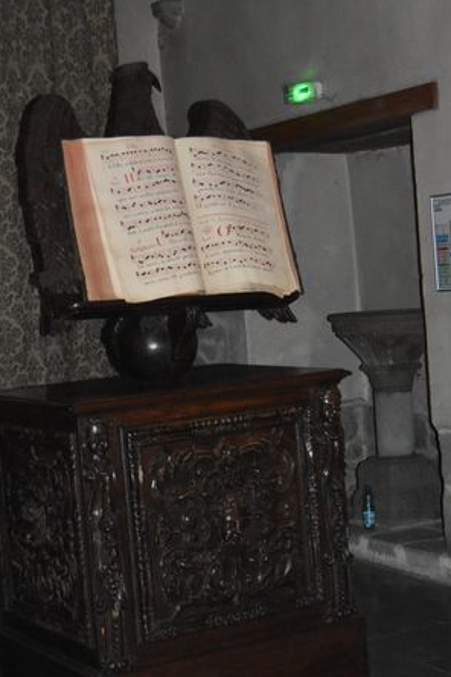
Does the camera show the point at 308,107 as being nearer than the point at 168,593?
No

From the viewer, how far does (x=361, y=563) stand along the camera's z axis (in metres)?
5.01

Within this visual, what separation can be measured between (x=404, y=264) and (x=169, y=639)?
9.72ft

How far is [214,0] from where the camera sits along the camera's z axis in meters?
5.66

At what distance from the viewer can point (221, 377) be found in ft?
10.7

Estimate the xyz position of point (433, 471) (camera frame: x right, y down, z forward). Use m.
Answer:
(0.89, 0.57, 5.28)

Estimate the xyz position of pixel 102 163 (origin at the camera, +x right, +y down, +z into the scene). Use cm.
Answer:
(-29, -41, 289)

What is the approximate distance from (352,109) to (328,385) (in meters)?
1.85

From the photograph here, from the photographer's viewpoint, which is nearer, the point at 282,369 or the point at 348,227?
the point at 282,369

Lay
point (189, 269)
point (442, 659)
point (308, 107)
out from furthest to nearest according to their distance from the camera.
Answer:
point (308, 107)
point (442, 659)
point (189, 269)

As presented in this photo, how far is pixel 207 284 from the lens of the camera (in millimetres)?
2959

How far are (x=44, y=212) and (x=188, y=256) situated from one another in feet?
1.23

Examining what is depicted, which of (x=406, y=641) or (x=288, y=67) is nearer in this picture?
(x=406, y=641)

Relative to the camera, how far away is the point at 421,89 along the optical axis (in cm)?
442

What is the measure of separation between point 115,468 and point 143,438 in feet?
0.35

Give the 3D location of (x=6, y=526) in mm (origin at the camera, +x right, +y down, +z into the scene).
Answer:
(-589, 507, 3324)

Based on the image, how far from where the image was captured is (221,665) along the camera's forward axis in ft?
10.1

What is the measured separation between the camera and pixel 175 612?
303 centimetres

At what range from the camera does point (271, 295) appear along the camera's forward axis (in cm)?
307

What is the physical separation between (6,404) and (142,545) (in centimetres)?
53

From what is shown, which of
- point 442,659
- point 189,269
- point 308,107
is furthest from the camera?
point 308,107

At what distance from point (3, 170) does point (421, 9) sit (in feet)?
7.01

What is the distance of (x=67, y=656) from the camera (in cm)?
308
